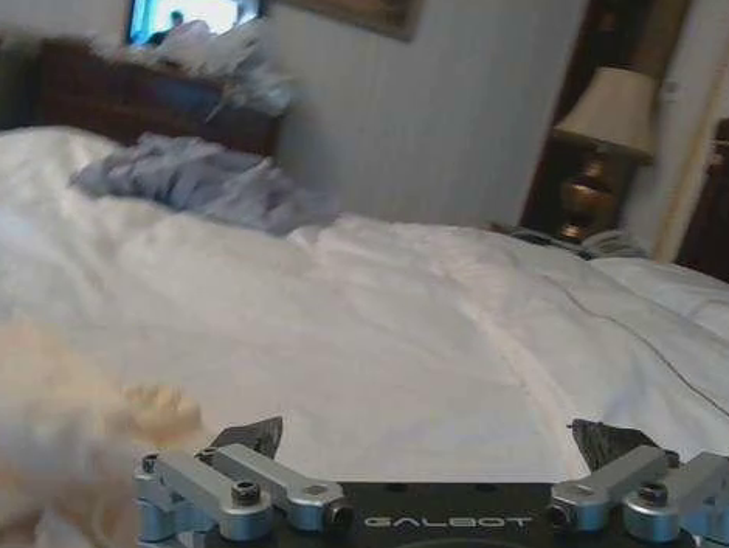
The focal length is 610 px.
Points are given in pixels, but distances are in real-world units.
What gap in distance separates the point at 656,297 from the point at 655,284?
0.173 ft

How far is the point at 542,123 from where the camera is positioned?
12.415 feet

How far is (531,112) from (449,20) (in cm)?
74.6

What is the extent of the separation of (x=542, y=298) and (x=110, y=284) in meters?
0.653

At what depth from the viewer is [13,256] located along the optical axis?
72.2 centimetres

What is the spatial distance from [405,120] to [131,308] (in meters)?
3.213

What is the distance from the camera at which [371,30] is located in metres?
3.570

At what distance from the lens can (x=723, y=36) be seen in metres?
2.241

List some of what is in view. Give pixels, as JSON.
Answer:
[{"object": "clothes", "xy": [17, 426]}]

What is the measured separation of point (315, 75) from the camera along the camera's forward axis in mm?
3614

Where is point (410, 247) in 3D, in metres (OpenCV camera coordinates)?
(0.114, -0.065, 1.508)

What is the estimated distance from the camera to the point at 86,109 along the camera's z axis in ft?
10.114

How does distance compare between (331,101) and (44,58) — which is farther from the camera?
(331,101)

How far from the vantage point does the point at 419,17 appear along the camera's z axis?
3574mm

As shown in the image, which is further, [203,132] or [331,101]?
[331,101]

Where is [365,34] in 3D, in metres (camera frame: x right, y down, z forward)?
(0.007, -1.392, 3.577)

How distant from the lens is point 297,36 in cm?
354.8
